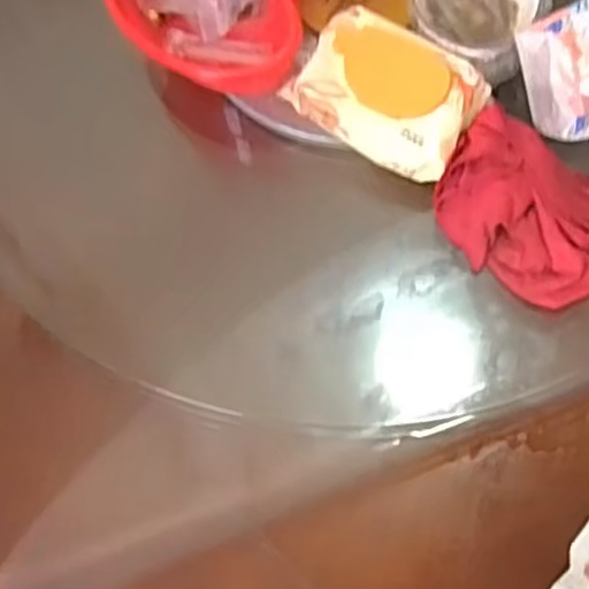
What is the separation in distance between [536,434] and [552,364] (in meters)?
0.07

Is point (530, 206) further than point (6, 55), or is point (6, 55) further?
point (6, 55)

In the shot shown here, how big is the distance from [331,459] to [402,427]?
0.07m

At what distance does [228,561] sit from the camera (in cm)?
63.1

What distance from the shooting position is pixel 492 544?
24.57 inches

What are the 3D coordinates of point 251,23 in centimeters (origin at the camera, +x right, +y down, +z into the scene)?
(-3.3, -24.6, 76.1)

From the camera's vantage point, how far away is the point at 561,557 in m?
0.60

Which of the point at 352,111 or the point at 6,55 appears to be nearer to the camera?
the point at 352,111

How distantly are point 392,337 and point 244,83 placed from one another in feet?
0.91

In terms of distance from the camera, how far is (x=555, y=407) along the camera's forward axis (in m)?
0.65

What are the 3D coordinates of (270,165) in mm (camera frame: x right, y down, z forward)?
(-21, -142, 906)

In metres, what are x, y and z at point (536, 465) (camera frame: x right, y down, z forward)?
(0.210, 0.148, 0.635)

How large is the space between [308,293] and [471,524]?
0.796 feet

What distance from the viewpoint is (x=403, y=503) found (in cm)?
64.3

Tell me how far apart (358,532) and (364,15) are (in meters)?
0.44

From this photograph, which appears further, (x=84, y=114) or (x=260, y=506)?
(x=84, y=114)

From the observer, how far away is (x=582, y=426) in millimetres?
639

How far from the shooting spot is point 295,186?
0.91m

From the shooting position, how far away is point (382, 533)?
2.089ft

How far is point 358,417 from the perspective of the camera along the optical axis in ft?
2.15
